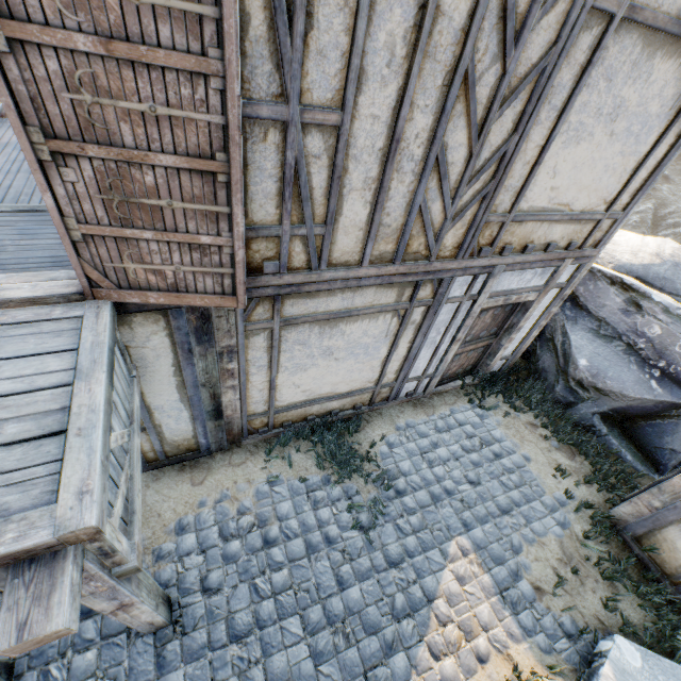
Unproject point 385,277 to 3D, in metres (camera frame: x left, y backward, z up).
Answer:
(-0.51, -3.86, 0.72)

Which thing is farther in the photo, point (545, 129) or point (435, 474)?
point (435, 474)

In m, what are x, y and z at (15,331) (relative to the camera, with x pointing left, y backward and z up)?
(2.28, -2.39, 0.06)

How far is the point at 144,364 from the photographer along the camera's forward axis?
3.45m

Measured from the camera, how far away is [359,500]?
4.96m

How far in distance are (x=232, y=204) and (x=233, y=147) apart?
1.17 feet

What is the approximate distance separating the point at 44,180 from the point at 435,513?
220 inches

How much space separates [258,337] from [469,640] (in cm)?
435

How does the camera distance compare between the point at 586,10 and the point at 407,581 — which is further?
the point at 407,581

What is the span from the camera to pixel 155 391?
12.4 feet

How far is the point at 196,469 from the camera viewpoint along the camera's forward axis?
16.0 ft

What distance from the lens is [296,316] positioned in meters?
3.82

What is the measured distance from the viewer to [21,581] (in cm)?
158

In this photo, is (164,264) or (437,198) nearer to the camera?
(164,264)

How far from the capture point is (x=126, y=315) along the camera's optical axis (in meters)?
2.99

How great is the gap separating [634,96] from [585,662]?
6.35 m

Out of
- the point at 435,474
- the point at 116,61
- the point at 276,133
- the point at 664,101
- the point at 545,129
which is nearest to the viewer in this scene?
the point at 116,61

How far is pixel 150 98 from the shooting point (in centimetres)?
183

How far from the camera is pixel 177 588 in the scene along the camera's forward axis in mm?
3912

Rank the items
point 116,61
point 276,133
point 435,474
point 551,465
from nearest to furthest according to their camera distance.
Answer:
point 116,61 < point 276,133 < point 435,474 < point 551,465

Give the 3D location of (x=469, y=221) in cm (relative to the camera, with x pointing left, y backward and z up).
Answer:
(-145, -381, 133)

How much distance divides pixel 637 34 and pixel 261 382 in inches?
200

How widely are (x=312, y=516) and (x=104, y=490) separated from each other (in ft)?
11.2
